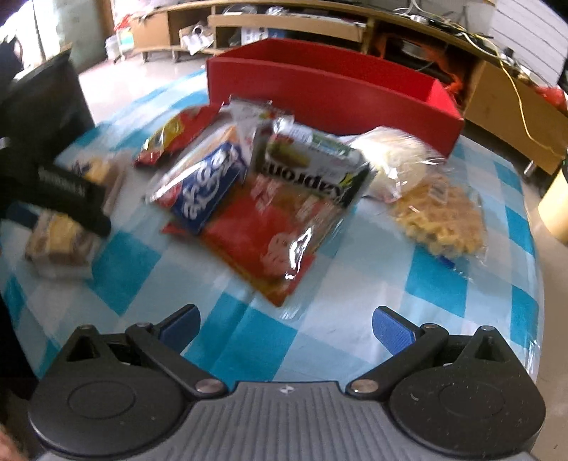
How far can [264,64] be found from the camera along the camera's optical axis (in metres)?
0.224

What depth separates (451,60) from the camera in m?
0.647

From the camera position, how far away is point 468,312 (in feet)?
0.530

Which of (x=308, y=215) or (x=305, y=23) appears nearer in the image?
(x=308, y=215)

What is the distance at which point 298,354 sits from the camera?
0.484ft

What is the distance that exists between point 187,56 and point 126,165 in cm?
150.1

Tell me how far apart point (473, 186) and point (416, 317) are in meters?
0.191

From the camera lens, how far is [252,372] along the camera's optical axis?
0.140m

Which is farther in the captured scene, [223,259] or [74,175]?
[223,259]

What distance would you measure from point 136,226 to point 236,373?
5.49 inches

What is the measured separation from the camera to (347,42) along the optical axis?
0.805 meters

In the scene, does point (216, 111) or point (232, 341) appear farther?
point (216, 111)

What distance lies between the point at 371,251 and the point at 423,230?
44 mm

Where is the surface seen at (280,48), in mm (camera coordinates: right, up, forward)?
(-10, 326, 344)

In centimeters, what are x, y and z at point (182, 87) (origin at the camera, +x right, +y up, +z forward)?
(-16.4, 25.3, 34.0)

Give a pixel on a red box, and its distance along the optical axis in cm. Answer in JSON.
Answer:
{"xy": [330, 96], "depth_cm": 23.1}

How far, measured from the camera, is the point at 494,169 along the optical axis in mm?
273

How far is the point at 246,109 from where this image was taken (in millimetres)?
221
